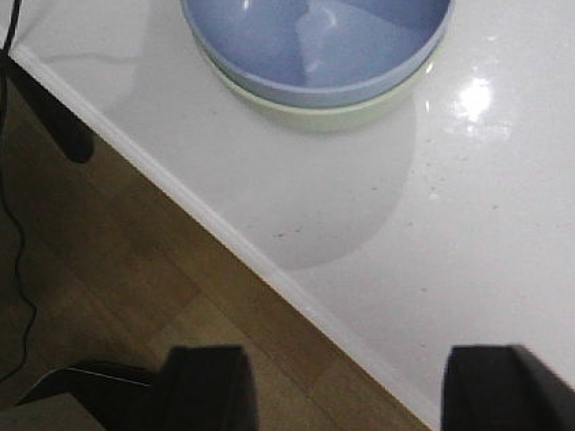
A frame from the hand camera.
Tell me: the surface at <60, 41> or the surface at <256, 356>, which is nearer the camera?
Comparing how far the surface at <60, 41> and the surface at <256, 356> are from the camera, the nearer is the surface at <60, 41>.
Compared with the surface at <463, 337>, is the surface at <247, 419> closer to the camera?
yes
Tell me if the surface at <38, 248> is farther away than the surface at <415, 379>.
yes
